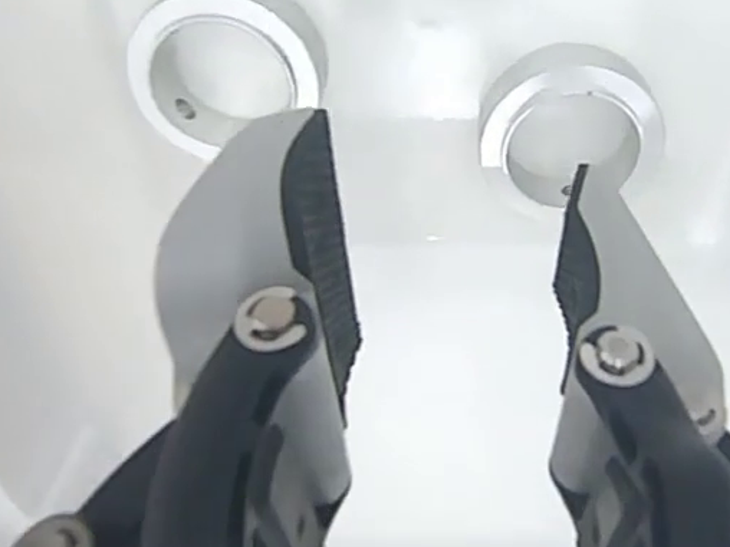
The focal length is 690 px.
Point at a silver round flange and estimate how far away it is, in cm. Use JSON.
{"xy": [259, 26], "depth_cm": 16.5}
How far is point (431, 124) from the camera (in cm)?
19.5
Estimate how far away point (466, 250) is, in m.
0.220
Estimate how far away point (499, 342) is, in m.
0.243
